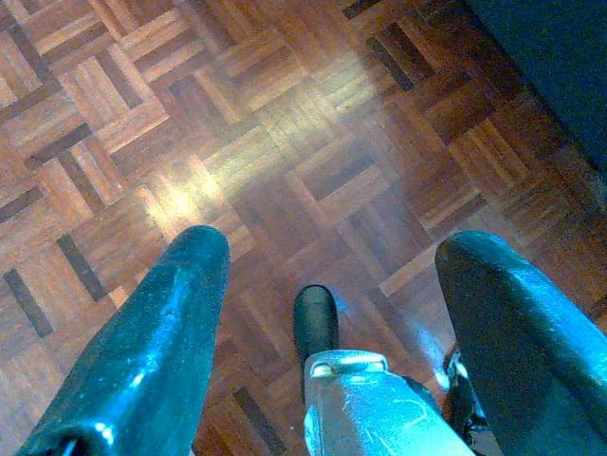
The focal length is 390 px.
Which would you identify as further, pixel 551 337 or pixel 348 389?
pixel 348 389

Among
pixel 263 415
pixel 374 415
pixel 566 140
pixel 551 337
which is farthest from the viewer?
pixel 566 140

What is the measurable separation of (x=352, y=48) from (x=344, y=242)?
14.41 inches

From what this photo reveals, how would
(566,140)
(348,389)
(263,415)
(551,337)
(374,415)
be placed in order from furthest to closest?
1. (566,140)
2. (263,415)
3. (348,389)
4. (374,415)
5. (551,337)

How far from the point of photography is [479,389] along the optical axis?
3.30 inches

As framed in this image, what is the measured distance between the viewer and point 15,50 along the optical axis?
68.9cm

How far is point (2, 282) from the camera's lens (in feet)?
2.08

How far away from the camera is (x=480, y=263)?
8.2 cm

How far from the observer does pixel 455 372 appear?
2.076 feet

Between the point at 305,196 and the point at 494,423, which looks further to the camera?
the point at 305,196

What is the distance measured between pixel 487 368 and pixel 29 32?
902mm

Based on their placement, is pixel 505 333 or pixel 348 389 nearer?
pixel 505 333

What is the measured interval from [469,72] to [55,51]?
76.7 centimetres

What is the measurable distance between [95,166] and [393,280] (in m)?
0.56

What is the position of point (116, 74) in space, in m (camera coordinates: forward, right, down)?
(0.689, -0.341, -0.274)

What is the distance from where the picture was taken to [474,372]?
0.09 metres

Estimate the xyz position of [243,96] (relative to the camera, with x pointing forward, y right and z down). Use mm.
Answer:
(692, -111, -234)

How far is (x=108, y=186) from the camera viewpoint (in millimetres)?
662

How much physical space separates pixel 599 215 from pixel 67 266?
3.111 ft

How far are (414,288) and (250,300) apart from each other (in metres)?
0.28

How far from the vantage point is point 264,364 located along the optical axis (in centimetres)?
63.4

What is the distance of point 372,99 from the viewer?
702 mm

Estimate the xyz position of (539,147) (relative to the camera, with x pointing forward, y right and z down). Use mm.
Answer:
(706, 439, -146)
